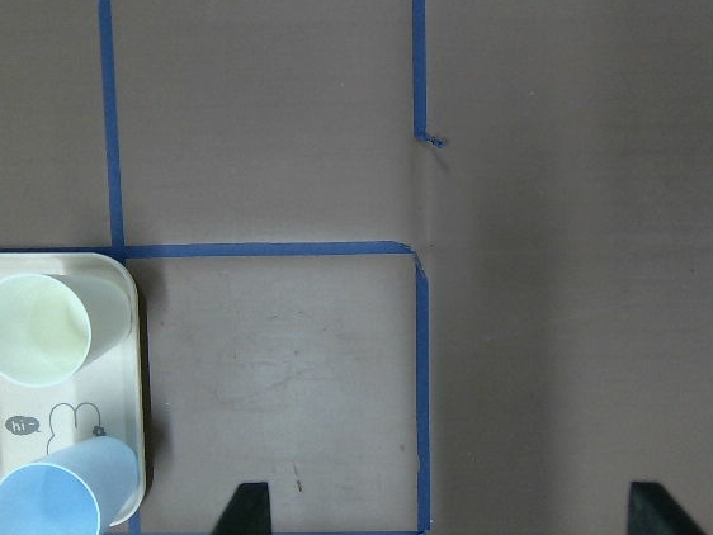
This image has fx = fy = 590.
Would rotating the camera to the left push the tray at [97, 403] further from the centre of view?
A) no
B) yes
Answer:
A
To tap the cup on the edge nearest to the gripper, which edge should the gripper aim for, left or right as seen by the camera?
A) left
B) right
Answer:
B
Which way should the tray at [97, 403] slide to get farther from the centre of the photo, left or right?
A) right
B) left
Answer:
B
On which side of the cup, left or right as the camera sees it, should a brace go so it doesn't tip when the gripper pushes it sideways?
A) right
B) left
Answer:
B
